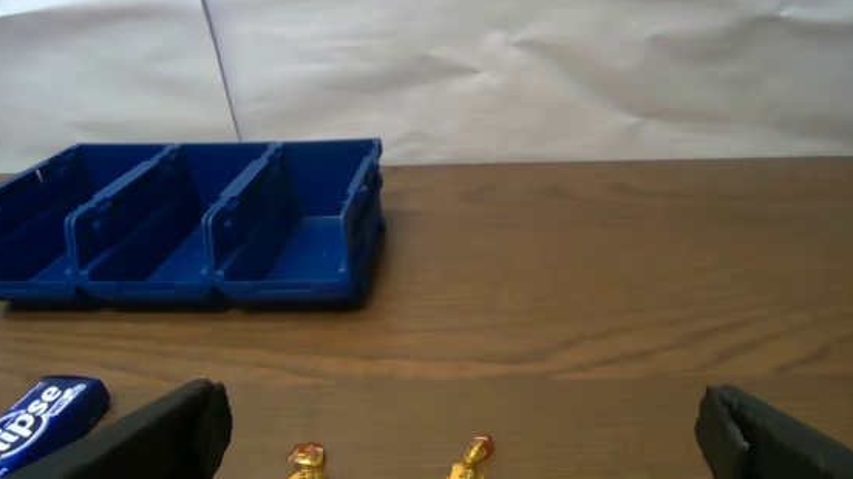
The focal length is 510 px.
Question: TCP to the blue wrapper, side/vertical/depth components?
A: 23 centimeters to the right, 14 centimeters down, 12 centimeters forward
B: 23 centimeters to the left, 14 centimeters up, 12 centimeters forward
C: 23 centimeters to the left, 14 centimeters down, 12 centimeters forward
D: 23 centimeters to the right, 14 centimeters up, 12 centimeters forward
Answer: C

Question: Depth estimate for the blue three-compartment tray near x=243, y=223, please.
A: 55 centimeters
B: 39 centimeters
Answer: B

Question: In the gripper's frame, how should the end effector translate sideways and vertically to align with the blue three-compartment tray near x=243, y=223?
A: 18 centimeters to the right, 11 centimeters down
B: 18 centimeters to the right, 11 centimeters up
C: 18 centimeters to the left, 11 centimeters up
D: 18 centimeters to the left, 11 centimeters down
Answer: D

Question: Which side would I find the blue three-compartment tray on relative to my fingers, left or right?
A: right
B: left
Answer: B

